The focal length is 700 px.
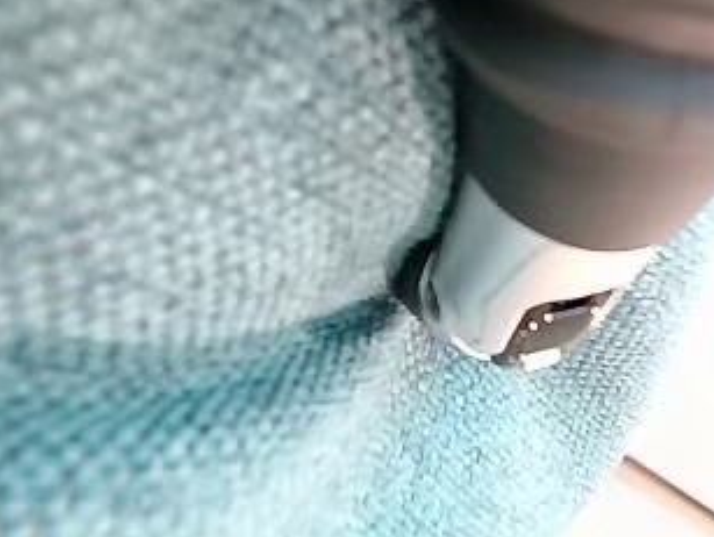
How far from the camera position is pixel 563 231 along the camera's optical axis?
7.3cm

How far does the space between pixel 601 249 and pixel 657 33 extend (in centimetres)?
2.4

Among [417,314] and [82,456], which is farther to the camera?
[417,314]

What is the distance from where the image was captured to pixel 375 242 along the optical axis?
82 mm

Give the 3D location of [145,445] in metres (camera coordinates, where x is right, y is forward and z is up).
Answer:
(-0.021, 0.075, -0.017)

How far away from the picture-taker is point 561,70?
6.2 centimetres

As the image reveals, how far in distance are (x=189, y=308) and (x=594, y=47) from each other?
0.047 m

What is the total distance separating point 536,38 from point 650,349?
0.079m

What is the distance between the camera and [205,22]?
0.060 meters

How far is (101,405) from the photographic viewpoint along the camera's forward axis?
0.073 metres

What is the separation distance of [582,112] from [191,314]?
4.4 cm

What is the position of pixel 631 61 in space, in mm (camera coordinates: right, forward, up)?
(25, 60, 19)

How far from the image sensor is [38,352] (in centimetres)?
6.8

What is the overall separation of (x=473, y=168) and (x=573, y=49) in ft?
0.061

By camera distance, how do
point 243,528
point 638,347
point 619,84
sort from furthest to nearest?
point 638,347, point 243,528, point 619,84

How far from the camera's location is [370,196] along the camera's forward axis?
0.078 m

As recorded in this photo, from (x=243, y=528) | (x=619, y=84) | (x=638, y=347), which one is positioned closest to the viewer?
(x=619, y=84)

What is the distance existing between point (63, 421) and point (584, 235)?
0.054 metres

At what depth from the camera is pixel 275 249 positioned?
76mm

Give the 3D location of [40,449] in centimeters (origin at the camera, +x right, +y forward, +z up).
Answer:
(-2.9, 6.9, -1.6)

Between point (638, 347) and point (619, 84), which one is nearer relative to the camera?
point (619, 84)

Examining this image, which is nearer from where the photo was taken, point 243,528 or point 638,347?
point 243,528

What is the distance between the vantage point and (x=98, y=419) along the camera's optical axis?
0.073 metres
